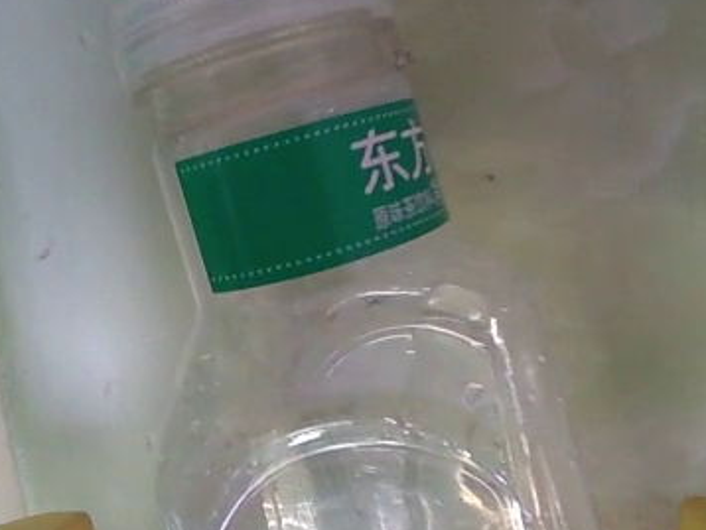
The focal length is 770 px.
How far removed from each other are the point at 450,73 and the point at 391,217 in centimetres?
4.9

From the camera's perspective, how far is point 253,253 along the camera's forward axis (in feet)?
0.330

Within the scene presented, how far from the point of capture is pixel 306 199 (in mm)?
99

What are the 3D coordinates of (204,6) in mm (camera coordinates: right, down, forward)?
(-19, -33, 97)

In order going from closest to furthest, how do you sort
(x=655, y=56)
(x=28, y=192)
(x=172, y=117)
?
(x=172, y=117)
(x=655, y=56)
(x=28, y=192)

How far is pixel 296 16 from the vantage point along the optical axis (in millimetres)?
98

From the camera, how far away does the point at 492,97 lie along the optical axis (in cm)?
13.9

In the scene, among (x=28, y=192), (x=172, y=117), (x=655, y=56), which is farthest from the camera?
(x=28, y=192)

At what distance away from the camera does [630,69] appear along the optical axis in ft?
0.442

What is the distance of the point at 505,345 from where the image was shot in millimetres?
143

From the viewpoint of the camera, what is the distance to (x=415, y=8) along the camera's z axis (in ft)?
0.451

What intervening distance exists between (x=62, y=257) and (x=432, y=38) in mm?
85

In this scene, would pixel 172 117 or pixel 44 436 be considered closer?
pixel 172 117

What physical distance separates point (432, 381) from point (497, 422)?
0.016 metres

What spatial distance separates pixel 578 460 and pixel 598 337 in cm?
2.5

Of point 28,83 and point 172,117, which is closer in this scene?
point 172,117

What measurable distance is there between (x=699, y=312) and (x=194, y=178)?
9.7 centimetres

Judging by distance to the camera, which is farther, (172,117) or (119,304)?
(119,304)

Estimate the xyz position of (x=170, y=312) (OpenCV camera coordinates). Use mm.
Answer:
(-37, 9, 156)

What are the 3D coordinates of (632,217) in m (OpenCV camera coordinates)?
(0.051, -0.009, 0.140)

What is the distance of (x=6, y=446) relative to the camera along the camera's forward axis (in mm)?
101

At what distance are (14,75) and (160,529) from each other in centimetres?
9.8

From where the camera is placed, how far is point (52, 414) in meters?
0.164
